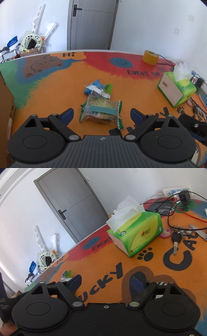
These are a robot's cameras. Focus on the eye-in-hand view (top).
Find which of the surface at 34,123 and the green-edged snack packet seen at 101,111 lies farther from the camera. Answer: The green-edged snack packet seen at 101,111 is the more distant one.
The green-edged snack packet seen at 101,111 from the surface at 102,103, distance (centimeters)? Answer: About 1.9 centimeters.
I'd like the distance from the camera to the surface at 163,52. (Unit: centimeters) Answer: Maybe 71.3 centimeters.
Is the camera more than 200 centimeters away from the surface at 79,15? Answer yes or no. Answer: No
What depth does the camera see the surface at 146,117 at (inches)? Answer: Around 4.0 inches.
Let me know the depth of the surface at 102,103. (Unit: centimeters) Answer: Approximately 17.6 centimeters.
